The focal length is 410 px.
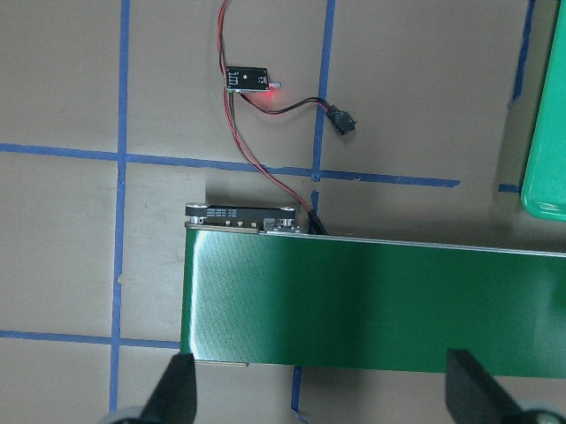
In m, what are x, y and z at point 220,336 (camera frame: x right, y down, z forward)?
(-0.072, 0.138, 0.457)

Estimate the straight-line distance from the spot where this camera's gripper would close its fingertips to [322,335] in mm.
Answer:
314

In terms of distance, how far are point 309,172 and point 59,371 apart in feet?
1.367

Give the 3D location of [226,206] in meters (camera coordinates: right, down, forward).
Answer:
(-0.067, -0.008, 0.471)

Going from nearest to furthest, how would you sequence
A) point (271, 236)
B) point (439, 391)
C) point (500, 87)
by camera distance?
1. point (271, 236)
2. point (500, 87)
3. point (439, 391)

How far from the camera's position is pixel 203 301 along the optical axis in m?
0.452

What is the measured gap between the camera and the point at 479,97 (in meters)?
0.512

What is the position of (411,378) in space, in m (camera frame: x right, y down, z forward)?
(0.172, 0.225, 0.558)

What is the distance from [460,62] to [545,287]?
0.937 feet

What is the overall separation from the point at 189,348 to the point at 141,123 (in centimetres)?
27.2

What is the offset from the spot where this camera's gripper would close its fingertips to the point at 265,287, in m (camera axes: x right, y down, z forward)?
(-0.034, 0.024, 0.293)

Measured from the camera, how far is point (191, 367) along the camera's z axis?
0.140 metres

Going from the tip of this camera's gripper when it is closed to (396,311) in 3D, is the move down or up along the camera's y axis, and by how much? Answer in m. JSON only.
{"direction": "down", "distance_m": 0.053}

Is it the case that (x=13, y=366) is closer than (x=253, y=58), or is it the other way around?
(x=253, y=58)

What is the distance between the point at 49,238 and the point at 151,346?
189 mm

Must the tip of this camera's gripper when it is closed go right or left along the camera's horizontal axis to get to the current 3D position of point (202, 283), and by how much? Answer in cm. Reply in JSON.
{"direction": "left", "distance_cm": 10.3}

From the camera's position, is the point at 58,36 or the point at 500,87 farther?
the point at 500,87

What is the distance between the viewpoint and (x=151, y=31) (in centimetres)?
48.4

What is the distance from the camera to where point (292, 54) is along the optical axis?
1.620 ft

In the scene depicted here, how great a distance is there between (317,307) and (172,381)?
34.5 cm

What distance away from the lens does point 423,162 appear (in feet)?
1.704

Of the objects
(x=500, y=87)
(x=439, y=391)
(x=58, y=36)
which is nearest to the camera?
(x=58, y=36)

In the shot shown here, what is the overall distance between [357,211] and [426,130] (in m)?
0.133

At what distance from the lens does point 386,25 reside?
1.621ft

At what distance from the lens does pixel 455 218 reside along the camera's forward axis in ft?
1.743

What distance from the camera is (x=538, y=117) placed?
0.503m

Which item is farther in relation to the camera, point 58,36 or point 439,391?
point 439,391
